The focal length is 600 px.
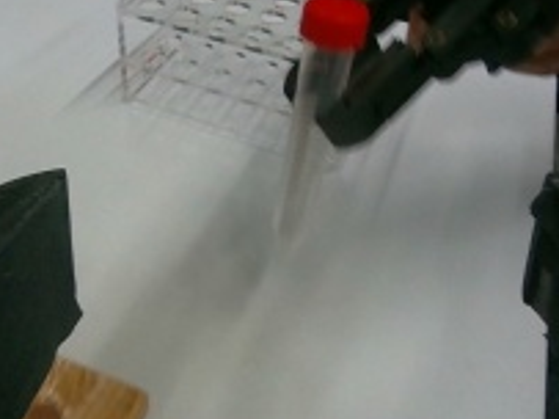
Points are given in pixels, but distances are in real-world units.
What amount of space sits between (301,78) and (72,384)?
0.155 m

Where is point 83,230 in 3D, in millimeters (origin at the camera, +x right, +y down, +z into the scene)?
(-107, 11, 322)

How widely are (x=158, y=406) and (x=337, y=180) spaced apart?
0.178 meters

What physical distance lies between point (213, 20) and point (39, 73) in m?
0.145

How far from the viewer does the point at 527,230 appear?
0.362 m

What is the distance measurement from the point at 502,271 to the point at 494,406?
0.084m

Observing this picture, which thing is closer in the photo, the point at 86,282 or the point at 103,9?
the point at 86,282

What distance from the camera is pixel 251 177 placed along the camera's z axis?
36.6 cm

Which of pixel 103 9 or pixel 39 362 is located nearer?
pixel 39 362

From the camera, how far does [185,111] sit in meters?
0.395

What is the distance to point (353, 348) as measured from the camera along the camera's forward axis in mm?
292

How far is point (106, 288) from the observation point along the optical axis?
0.298 m

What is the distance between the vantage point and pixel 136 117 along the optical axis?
0.394 meters

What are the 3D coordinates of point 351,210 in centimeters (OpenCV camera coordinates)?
(4.2, 0.1, 35.8)

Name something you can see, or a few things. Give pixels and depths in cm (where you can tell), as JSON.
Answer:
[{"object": "clear rack", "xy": [213, 42]}, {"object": "tube", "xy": [309, 125], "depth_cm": 21.3}]

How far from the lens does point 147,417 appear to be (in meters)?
0.256

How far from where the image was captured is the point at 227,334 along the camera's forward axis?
28.9 cm

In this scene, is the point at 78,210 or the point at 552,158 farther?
the point at 552,158
